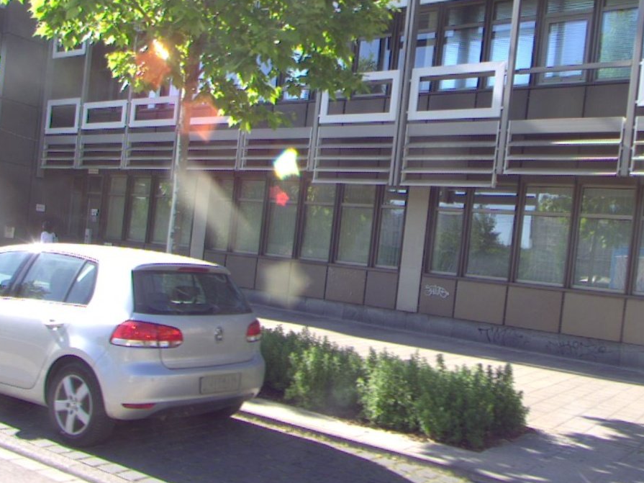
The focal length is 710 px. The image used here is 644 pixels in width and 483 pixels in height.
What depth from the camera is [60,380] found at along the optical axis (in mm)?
5591

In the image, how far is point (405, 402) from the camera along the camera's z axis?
22.2 ft

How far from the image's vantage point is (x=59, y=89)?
2566 centimetres

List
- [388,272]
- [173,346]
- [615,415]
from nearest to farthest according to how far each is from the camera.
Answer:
[173,346]
[615,415]
[388,272]

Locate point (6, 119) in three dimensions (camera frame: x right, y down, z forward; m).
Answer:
(-10.32, -3.81, 24.35)

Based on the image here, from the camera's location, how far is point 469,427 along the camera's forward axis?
634 centimetres

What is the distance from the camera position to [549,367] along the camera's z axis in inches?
502

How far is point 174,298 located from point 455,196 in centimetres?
1313

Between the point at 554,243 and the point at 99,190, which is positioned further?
the point at 99,190

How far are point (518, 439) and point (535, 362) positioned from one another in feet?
21.8

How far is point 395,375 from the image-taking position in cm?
684

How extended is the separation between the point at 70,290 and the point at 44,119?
20.7 meters

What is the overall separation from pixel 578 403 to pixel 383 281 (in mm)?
8074

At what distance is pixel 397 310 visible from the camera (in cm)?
1676

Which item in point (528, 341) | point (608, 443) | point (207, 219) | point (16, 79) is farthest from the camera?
point (16, 79)

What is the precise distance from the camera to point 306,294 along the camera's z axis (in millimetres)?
18574

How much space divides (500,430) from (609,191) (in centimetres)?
912

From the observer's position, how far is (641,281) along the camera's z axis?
13.7m

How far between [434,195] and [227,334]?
37.0 ft

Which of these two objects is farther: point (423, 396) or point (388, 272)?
point (388, 272)

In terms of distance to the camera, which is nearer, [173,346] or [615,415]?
[173,346]

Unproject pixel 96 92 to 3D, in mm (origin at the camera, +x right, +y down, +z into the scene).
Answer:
(-7818, -4941, 25685)

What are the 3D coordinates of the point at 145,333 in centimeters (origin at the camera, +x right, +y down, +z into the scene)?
(-133, 68, 548)
